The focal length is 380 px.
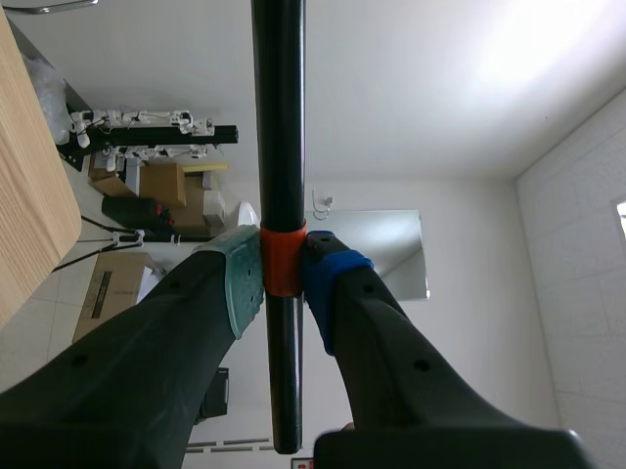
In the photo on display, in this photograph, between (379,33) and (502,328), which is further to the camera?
(502,328)

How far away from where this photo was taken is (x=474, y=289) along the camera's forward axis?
2491 millimetres

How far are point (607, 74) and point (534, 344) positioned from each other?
1595mm

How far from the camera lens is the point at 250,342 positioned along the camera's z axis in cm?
237.9

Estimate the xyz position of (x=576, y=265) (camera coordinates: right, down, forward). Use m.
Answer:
(1.391, 0.179, 2.047)

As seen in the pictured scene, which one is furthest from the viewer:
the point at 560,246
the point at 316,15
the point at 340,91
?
the point at 560,246

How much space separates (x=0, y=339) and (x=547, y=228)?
274.1 centimetres

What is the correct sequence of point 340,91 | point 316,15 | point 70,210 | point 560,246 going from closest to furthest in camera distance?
point 70,210 → point 316,15 → point 340,91 → point 560,246

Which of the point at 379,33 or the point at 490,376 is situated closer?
the point at 379,33

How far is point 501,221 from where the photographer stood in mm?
2610

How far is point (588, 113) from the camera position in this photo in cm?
187.9

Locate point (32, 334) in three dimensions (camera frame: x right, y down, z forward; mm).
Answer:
(-1141, 408, 1503)

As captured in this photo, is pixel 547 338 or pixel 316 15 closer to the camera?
pixel 316 15

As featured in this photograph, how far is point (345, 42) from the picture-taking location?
1.43 meters

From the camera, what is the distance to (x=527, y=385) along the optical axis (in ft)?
7.62

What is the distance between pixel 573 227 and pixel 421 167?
0.92 metres

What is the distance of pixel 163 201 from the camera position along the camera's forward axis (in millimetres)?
2181

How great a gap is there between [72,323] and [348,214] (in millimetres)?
1692

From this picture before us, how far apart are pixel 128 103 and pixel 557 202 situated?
7.680 ft

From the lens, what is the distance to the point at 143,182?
2198 mm

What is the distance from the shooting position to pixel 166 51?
1.43 metres

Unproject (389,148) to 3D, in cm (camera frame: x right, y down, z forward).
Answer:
(40.7, -48.8, 221.8)

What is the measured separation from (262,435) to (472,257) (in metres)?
1.72
